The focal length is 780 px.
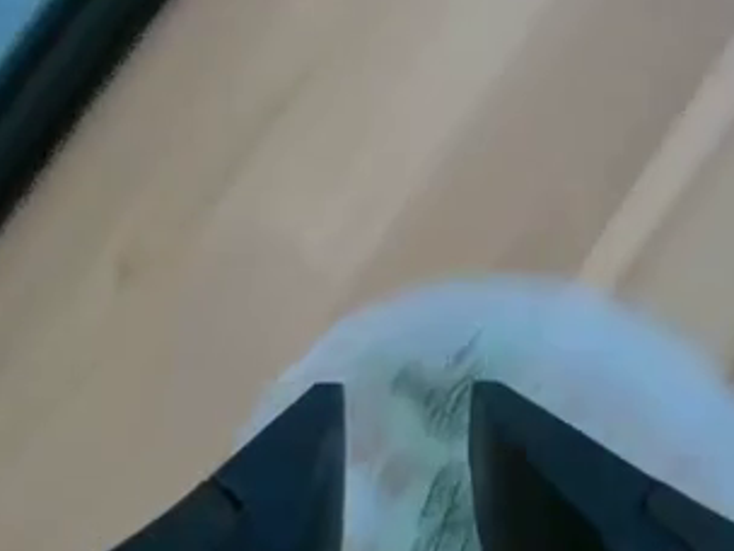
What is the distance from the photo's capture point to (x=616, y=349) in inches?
7.82

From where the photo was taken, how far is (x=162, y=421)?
0.701 ft

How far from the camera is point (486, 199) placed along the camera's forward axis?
0.21 metres

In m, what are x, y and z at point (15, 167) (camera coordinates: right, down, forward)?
(-0.107, -0.033, 0.234)

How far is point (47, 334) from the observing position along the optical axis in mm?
225

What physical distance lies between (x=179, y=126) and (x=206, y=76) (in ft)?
0.06

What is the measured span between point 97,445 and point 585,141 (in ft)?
0.52

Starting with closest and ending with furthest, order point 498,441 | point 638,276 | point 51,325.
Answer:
point 498,441
point 638,276
point 51,325

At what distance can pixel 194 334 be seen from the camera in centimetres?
21.8

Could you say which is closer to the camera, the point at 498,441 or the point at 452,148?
the point at 498,441

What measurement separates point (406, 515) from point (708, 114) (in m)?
0.13

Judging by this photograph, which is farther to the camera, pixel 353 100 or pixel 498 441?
pixel 353 100

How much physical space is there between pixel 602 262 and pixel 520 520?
0.424 ft

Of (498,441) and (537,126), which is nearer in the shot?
(498,441)

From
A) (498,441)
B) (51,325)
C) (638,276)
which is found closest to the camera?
(498,441)

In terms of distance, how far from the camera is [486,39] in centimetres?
22.5

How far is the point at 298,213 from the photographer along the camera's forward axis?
0.22 meters

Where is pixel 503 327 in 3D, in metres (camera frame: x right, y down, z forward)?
(0.035, 0.014, 0.204)

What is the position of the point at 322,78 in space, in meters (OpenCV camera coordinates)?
(-0.013, -0.058, 0.230)

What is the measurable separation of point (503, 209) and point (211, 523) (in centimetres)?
15.9

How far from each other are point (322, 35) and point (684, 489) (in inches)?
6.25

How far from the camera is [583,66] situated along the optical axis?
0.715ft

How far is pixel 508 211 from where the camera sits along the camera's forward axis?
21.2 centimetres
